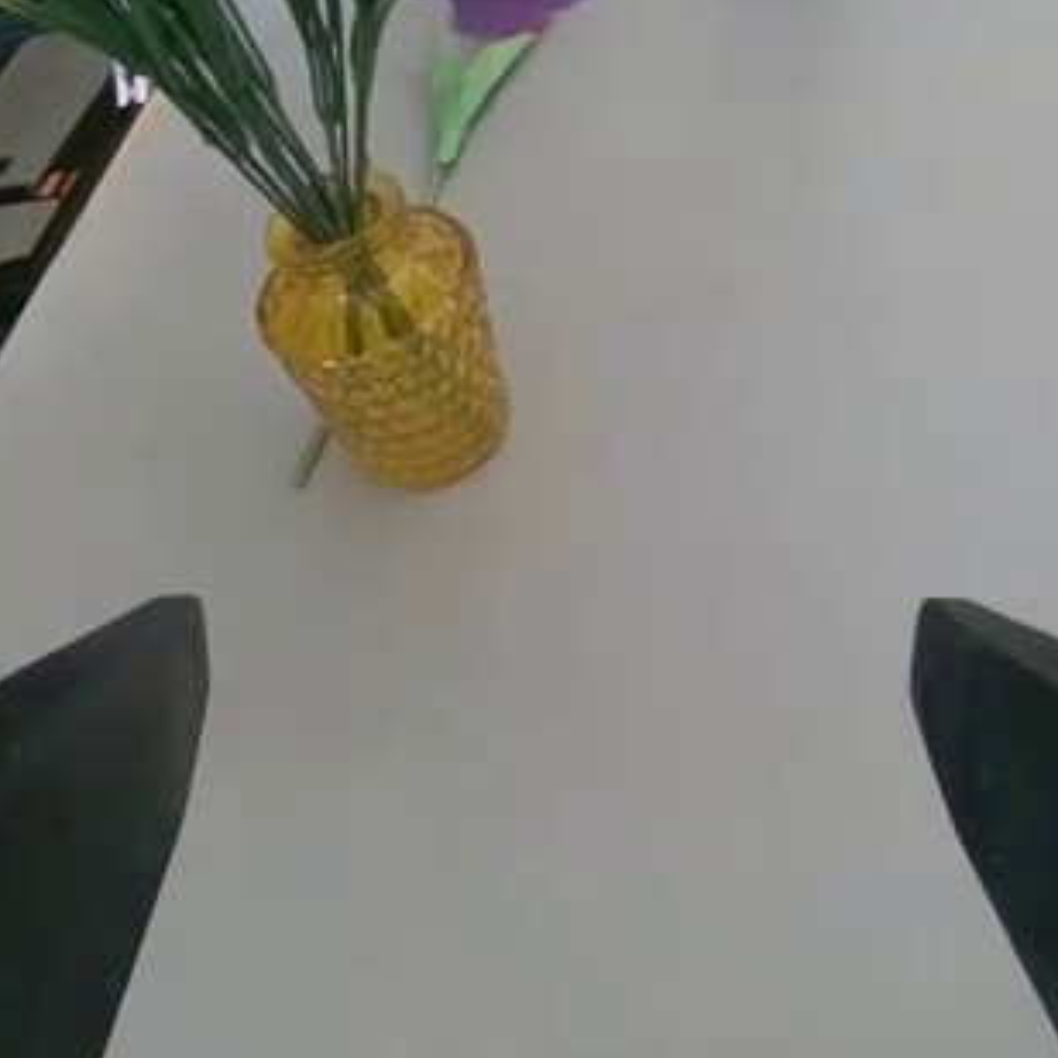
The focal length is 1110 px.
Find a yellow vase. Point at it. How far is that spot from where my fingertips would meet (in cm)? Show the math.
Where the fingertips would meet: pixel (573, 643), depth ≈ 10.9 cm
Yellow vase: pixel (372, 310), depth ≈ 33.7 cm
Forward = object depth - fingertip depth = 33.7 - 10.9 = 22.8 cm
Right of the fingertips ≈ -3.9 cm
Down from the fingertips ≈ -6.2 cm
Distance = √(forward² + right² + down²) = √(22.8² + (-3.9)² + (-6.2)²) = 23.9 cm
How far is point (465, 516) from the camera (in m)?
0.376
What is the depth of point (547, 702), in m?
0.323
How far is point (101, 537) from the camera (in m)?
0.418
